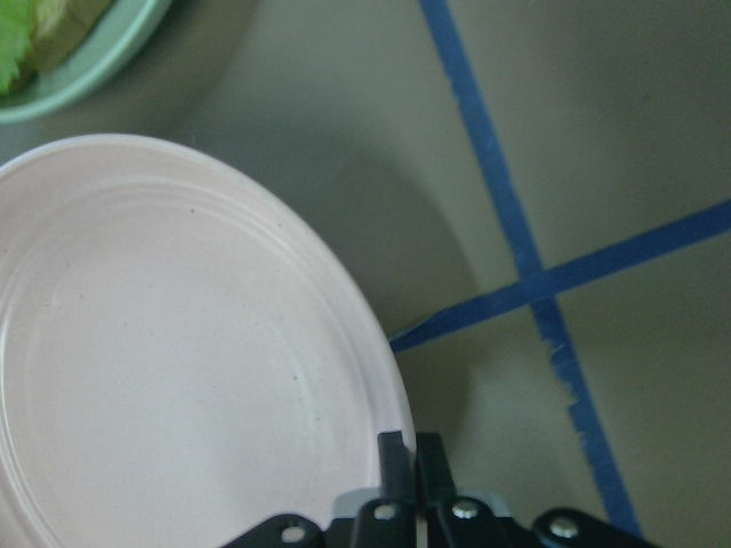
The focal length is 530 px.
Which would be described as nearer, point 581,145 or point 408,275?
point 581,145

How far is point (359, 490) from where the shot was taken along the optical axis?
7.62 inches

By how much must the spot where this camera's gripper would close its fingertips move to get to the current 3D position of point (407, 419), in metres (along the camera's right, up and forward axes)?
(0.000, 0.011, 0.011)

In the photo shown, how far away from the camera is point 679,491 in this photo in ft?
0.611

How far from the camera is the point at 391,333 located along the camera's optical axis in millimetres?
213

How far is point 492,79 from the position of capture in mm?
193

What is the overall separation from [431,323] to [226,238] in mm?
86

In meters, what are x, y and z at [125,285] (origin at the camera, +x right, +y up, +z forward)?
(-0.103, -0.005, 0.223)

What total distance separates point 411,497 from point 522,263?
102 mm

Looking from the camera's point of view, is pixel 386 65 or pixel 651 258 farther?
pixel 386 65

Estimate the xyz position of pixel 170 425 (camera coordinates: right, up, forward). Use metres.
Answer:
(-0.084, -0.064, 0.223)

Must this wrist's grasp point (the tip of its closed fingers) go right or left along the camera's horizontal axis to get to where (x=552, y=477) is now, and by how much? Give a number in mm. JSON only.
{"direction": "right", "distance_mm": 56}

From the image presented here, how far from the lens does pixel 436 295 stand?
0.205 meters

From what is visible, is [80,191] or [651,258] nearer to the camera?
[651,258]

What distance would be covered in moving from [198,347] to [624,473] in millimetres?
169

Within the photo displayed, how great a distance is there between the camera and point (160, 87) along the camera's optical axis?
23.6cm

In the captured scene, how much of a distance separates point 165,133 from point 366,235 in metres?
0.106

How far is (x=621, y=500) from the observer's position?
0.629 ft

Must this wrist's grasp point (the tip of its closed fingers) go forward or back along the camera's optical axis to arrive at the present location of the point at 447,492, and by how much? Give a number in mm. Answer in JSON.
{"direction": "back", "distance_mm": 37}

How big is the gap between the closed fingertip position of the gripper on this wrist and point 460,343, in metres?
0.058

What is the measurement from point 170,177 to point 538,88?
0.457 ft

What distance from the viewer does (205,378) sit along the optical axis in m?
0.216

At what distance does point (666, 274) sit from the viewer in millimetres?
181

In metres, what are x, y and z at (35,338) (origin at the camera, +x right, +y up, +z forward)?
(-0.147, -0.029, 0.232)

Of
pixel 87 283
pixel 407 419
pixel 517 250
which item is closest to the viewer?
pixel 407 419

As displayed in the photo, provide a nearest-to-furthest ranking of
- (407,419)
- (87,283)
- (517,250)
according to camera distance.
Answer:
(407,419), (517,250), (87,283)

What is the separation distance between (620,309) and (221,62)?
0.616 ft
